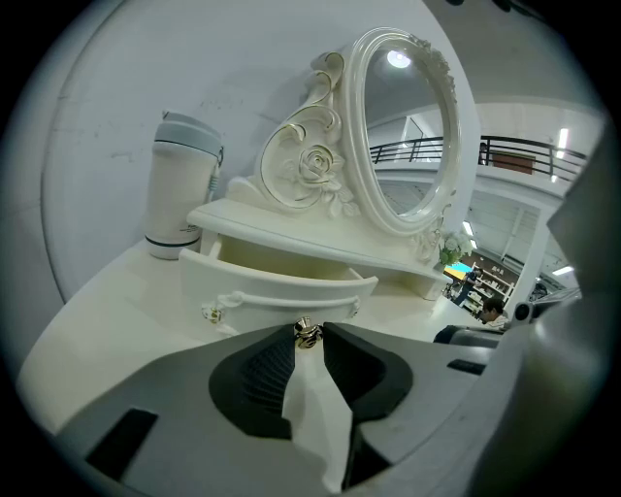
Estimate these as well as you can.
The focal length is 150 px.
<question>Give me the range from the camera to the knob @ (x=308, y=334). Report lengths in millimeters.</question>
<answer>104mm from the camera.</answer>
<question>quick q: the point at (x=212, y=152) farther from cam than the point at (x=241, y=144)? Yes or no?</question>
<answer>No.</answer>
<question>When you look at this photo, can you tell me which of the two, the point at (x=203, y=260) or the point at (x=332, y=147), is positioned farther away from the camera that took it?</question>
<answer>The point at (x=332, y=147) is more distant.</answer>
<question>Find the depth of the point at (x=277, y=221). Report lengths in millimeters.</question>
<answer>Somewhere near 192mm.</answer>
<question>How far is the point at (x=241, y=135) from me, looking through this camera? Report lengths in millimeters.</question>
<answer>Roughly 210mm.</answer>
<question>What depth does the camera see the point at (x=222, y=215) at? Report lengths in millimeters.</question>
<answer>Its depth is about 110mm.</answer>
